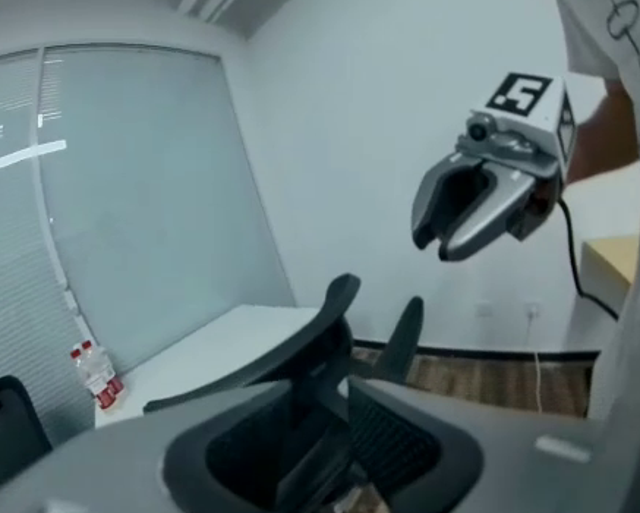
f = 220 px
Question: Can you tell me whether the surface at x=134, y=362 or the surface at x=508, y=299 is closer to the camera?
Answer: the surface at x=134, y=362

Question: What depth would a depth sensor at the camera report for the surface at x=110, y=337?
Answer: 608 millimetres

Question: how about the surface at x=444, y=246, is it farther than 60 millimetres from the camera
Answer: yes

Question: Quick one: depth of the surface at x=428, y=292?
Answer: 1113 millimetres

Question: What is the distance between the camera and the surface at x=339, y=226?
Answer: 1242 millimetres

